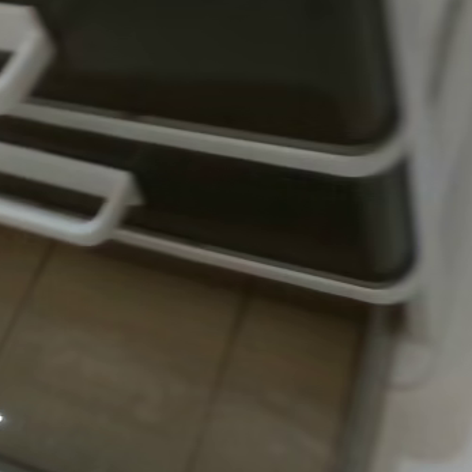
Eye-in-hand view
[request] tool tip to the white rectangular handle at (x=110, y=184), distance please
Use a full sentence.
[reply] Right now, the white rectangular handle at (x=110, y=184) is 0.264m from the gripper tips.
